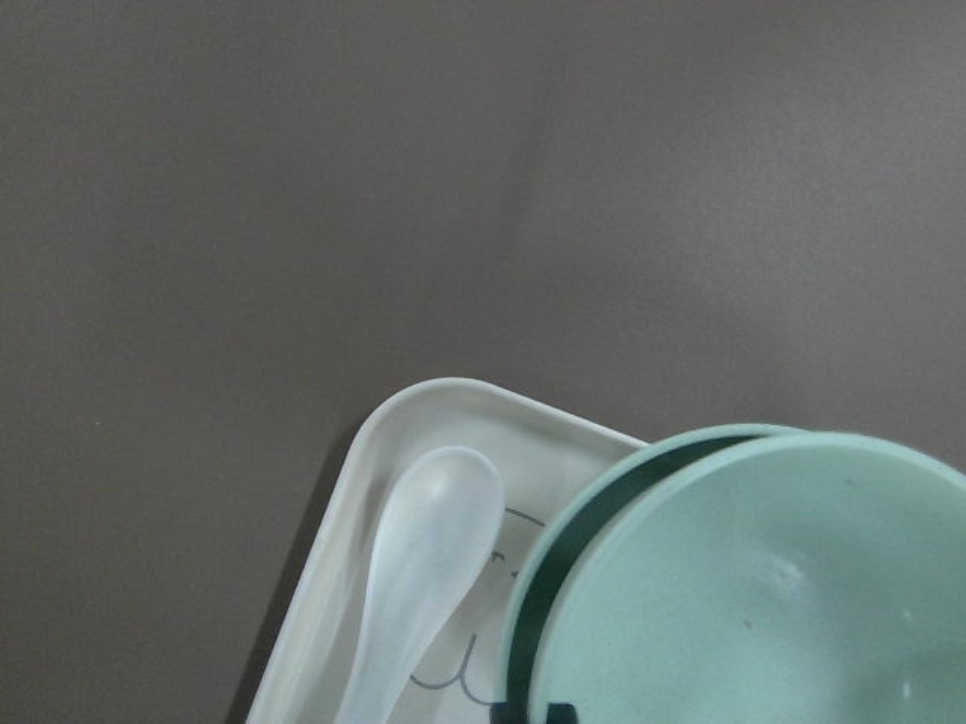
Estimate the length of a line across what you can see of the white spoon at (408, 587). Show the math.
Physical size ≈ 2.9 cm
Endpoints: (369, 573), (456, 606)
Apparent size = sqrt((456 - 369)^2 + (606 - 573)^2) = 93 px
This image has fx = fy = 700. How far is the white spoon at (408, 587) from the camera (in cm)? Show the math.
Depth = focal length * physical size / apparent size = 700 * 2.9 / 93 = 21.8 cm
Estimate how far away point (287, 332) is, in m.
0.232
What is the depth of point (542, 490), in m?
0.235
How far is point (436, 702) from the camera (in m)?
0.228
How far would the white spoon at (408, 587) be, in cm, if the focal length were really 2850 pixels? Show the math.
Depth = focal length * physical size / apparent size = 2850 * 2.9 / 93 = 88.9 cm
